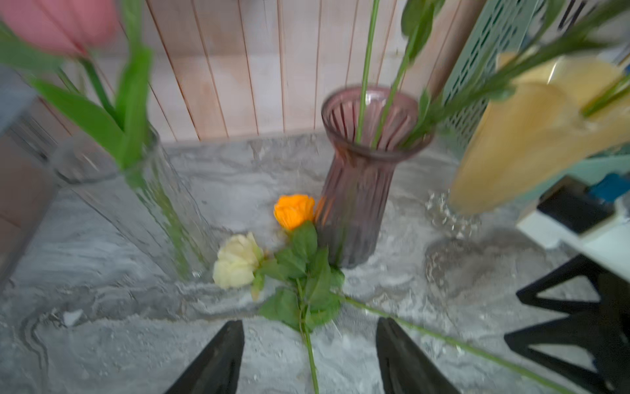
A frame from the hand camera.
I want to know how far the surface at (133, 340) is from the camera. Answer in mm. Its depth is about 268 millimeters.
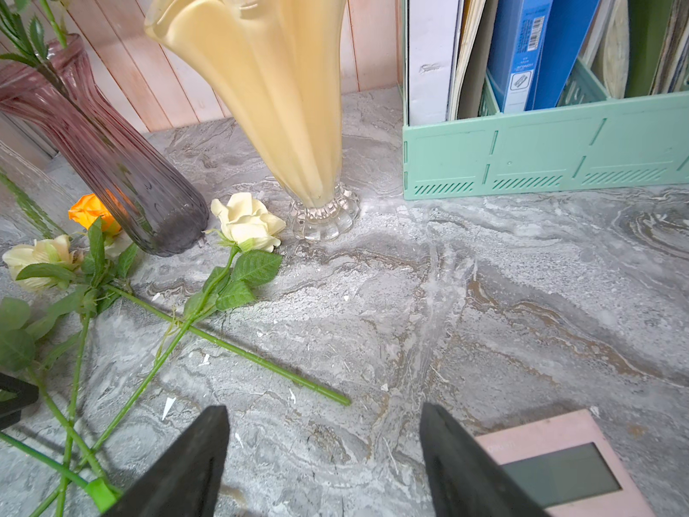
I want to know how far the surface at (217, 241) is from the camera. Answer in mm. Its depth is about 375 millimeters.
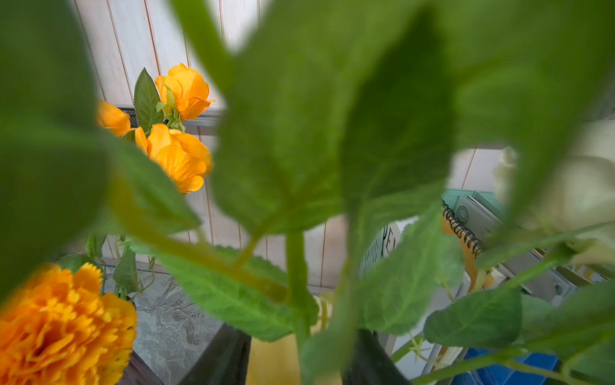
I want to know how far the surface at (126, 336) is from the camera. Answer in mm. Its depth is about 113 millimeters.
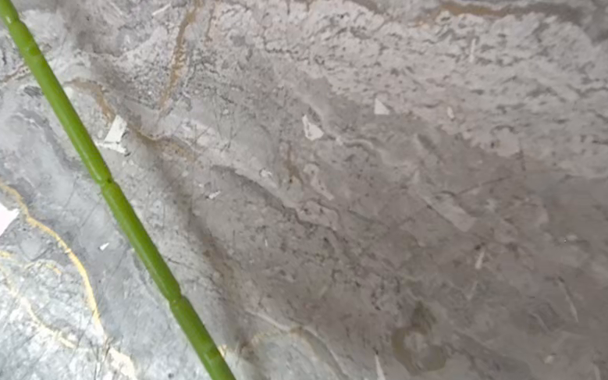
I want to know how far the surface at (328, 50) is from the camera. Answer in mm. Its depth is about 152 millimeters.
